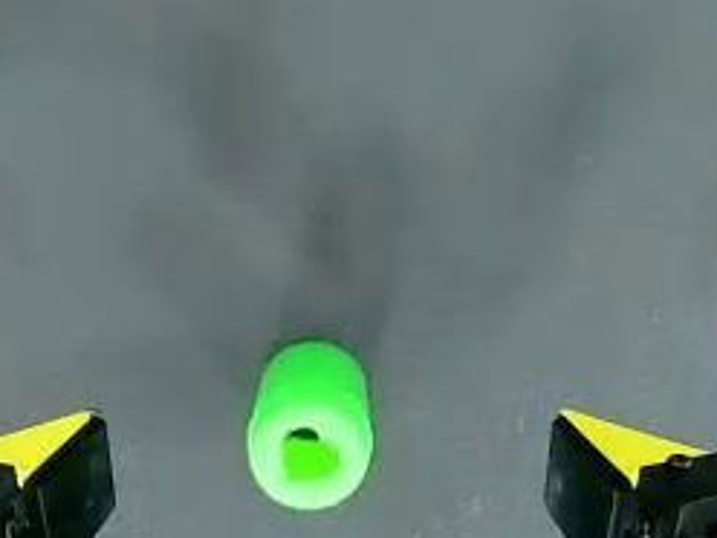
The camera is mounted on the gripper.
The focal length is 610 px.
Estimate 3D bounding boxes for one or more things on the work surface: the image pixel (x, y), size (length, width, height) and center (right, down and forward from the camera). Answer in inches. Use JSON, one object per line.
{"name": "green cylinder", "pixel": [310, 429], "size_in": [1.1, 0.9, 2.1], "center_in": [-0.4, 1.3, 5.5]}

